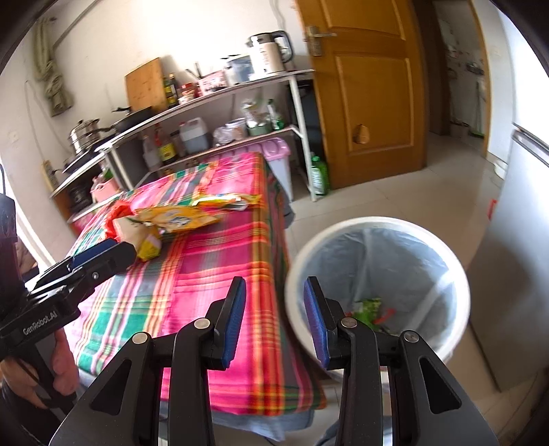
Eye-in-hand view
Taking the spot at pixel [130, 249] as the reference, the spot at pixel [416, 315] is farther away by 13.6cm.
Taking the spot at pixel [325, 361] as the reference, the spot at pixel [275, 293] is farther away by 14.8cm.
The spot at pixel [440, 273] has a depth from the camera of 22.6cm.
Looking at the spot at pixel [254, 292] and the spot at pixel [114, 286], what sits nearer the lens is the spot at pixel [254, 292].
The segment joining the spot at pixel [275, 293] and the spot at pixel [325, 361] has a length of 15.0cm.
